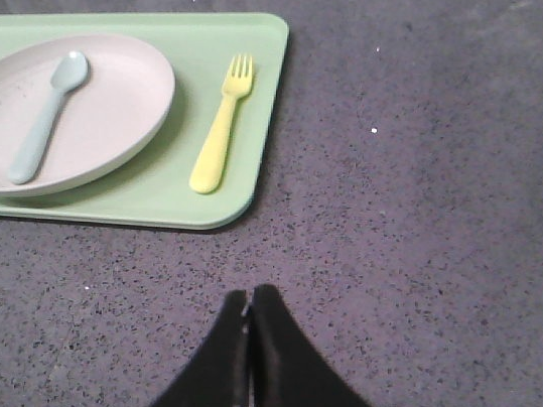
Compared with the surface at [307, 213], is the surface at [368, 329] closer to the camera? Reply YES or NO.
YES
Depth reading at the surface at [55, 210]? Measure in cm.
34.9
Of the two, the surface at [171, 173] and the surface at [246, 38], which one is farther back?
surface at [246, 38]
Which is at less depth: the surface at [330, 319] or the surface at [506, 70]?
surface at [330, 319]
